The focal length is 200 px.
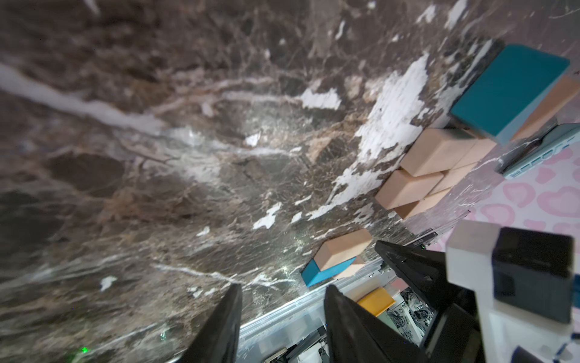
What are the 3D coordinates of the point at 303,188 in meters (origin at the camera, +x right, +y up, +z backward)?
(0.011, -0.004, -0.117)

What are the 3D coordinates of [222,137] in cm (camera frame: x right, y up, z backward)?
(-2.2, 1.4, -7.1)

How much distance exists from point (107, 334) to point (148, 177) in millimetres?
120

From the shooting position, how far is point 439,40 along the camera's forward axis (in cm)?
8.9

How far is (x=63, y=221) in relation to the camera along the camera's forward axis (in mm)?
65

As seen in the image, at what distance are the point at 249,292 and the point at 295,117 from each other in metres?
0.166

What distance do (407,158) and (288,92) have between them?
0.117 m

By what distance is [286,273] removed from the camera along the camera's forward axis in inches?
7.93

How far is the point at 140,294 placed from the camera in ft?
0.366

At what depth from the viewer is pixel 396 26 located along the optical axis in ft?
0.244

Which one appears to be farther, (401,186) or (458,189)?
(458,189)

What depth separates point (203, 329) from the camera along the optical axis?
67 mm

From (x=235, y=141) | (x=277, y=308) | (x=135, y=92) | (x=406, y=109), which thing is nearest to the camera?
(x=135, y=92)

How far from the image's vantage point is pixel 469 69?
11.6cm

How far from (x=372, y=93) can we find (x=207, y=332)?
109mm

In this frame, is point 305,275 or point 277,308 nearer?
point 305,275

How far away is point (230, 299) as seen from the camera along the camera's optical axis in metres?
0.081

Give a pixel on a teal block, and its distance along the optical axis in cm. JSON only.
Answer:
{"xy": [508, 91], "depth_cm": 11.6}
